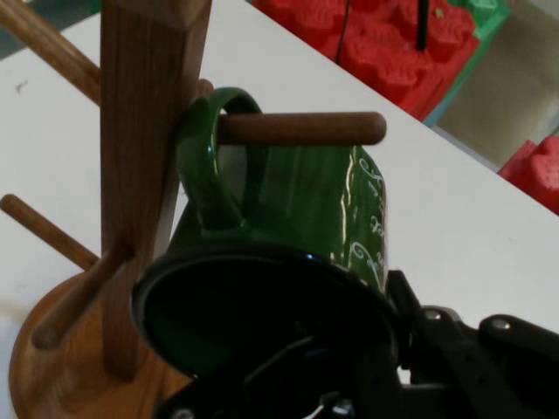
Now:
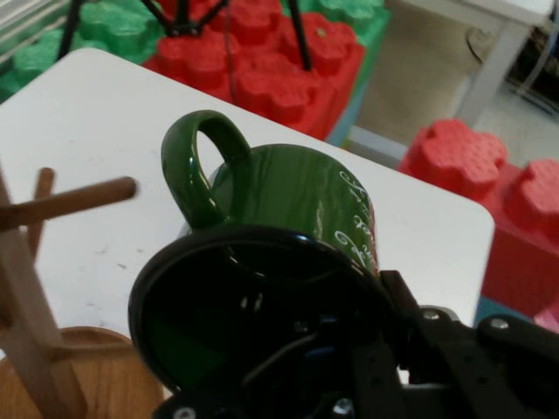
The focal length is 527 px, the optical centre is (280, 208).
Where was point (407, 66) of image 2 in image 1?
[498, 75]
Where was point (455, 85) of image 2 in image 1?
[544, 105]
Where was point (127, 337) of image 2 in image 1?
hidden
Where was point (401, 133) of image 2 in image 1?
[479, 142]
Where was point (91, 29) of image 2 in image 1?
out of view
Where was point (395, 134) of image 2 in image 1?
[472, 142]
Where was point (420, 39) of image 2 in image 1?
[517, 50]
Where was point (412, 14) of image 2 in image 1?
[514, 22]
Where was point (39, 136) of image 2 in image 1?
hidden
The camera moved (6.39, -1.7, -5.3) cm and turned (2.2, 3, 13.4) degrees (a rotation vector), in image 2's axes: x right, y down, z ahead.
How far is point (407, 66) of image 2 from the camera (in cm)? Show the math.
Match in image 1: (498, 75)
Lens distortion: small
Without the rotation = (498, 75) rotated by (-2.2, -3, -13.4) degrees = (431, 56)
Parallax in x = 431 - 407 = 24 px
Pixels from centre = 431 - 280 = 151 px
Depth = (focal length * move right - pixels from centre * move ahead) / parallax = (527 * 6.39 - 151 * (-5.3)) / 24 = (3367.53 - (-800.3)) / 24 = 4167.83 / 24 = 173.7 cm
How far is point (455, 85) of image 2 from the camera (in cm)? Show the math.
Match in image 1: (544, 105)
Lens distortion: small
Without the rotation = (544, 105) rotated by (-2.2, -3, -13.4) degrees = (481, 75)
Parallax in x = 481 - 455 = 26 px
Pixels from centre = 481 - 280 = 201 px
Depth = (focal length * move right - pixels from centre * move ahead) / parallax = (527 * 6.39 - 201 * (-5.3)) / 26 = (3367.53 - (-1065.3)) / 26 = 4432.83 / 26 = 170.5 cm
